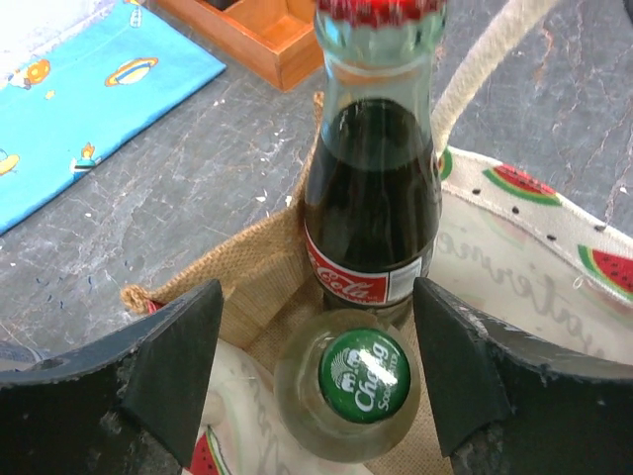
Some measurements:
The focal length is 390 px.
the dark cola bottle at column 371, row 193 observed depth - 12.0 cm.
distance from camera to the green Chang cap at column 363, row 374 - 12.9 cm.
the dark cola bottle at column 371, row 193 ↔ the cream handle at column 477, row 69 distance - 5.4 cm.
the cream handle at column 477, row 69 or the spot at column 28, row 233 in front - The cream handle at column 477, row 69.
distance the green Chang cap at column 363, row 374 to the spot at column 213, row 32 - 40.6 cm.
